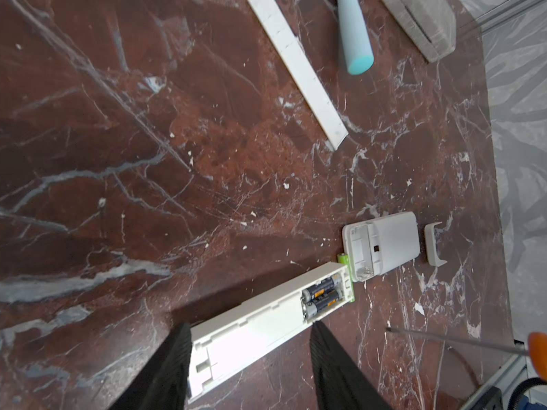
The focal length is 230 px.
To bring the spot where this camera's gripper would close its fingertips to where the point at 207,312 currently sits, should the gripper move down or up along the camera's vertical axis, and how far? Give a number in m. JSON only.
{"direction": "down", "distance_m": 0.019}

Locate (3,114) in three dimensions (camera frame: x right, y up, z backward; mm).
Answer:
(-135, 42, -101)

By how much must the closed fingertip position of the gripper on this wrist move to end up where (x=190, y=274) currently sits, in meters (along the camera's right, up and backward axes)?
(-0.046, 0.007, -0.056)

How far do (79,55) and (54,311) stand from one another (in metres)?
0.133

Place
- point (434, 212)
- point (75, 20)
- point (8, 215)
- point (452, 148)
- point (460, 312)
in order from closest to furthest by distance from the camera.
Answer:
point (8, 215), point (75, 20), point (434, 212), point (460, 312), point (452, 148)

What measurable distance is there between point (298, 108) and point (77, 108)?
17.3cm

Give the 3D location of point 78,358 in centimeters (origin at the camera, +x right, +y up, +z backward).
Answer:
(-10.3, -7.6, -11.2)

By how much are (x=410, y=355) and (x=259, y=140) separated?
30.8 centimetres

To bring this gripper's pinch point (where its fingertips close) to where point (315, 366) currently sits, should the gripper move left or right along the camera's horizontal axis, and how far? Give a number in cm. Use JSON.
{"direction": "right", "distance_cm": 2.6}

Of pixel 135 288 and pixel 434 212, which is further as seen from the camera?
pixel 434 212

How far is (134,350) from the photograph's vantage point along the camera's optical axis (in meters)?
0.128

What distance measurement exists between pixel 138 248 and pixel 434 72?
0.520 m

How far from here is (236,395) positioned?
0.537ft

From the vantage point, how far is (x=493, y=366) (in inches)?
18.32

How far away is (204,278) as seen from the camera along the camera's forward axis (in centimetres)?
15.6

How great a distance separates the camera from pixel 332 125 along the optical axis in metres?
0.247

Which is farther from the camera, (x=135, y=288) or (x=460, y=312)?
(x=460, y=312)

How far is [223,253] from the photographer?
0.165 metres

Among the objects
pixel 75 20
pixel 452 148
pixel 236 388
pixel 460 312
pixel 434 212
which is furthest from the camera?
pixel 452 148

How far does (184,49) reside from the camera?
0.159m

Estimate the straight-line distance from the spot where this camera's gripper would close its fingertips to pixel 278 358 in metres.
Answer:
0.115

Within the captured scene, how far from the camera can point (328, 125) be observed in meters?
0.242

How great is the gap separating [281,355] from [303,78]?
0.234 metres

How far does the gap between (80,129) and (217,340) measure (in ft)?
0.455

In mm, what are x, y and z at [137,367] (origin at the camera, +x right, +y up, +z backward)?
(-80, -89, -128)

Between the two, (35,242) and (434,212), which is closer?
(35,242)

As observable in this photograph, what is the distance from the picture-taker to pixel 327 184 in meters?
0.238
